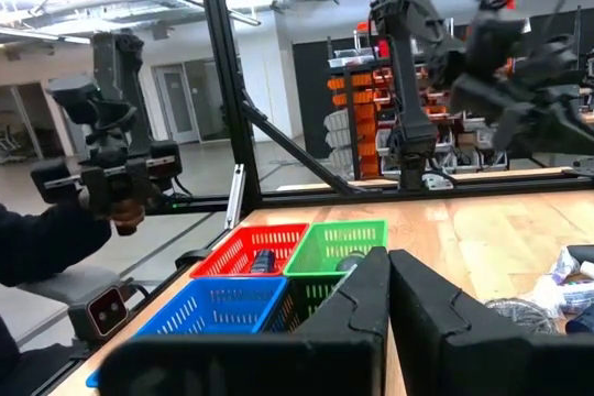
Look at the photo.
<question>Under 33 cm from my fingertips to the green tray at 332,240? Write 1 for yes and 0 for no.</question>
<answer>0</answer>
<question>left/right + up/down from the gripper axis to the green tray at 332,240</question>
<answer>3.9 cm to the left; 18.6 cm down</answer>
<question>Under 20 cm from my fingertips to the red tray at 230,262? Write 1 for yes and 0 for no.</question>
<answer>0</answer>
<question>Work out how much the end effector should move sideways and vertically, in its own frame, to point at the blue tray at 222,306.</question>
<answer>15.7 cm to the left; 20.0 cm down</answer>
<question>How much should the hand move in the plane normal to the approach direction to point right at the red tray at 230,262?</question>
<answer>18.2 cm to the left; 20.4 cm down</answer>
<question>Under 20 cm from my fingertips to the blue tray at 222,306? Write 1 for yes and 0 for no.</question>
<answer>0</answer>
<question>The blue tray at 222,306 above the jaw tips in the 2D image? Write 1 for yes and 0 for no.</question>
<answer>0</answer>
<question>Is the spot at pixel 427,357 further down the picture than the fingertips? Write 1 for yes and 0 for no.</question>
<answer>1</answer>
